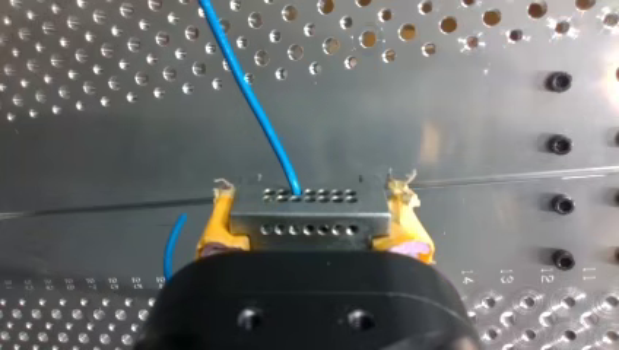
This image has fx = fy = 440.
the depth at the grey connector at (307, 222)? 12.6 cm.
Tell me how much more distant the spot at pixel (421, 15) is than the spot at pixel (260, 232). 10.4 cm.
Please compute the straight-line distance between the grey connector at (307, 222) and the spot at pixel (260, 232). 1.4 cm.
